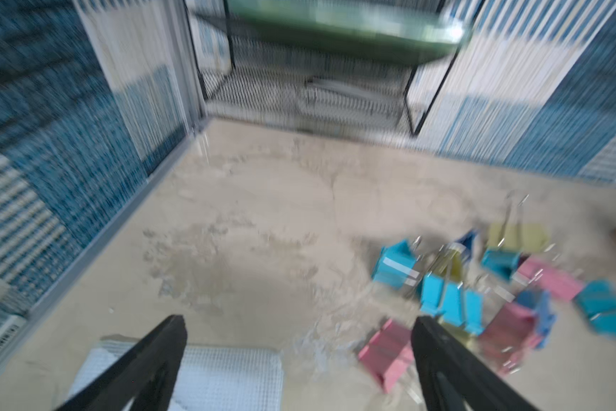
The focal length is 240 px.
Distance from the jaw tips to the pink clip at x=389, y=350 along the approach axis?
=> 65 millimetres.
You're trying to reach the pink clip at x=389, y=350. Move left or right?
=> Right.
